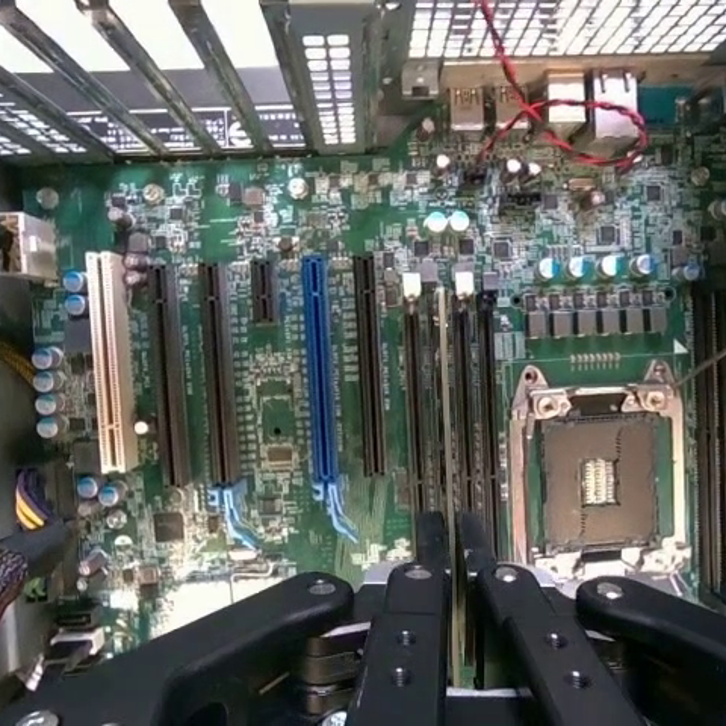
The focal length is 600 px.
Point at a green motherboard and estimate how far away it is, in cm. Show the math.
Position in the image: (345, 321)
Opposite edges: (62, 406), (693, 334)
Size in pixels = √((693 - 62)² + (406 - 334)²) = 635 px
Physical size ≈ 26.8 cm
Distance = focal length × physical size / size in pixels = 600 × 26.8 / 635 = 25.3 cm
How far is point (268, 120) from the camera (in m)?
0.211
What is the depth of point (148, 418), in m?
0.244
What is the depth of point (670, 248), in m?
0.255
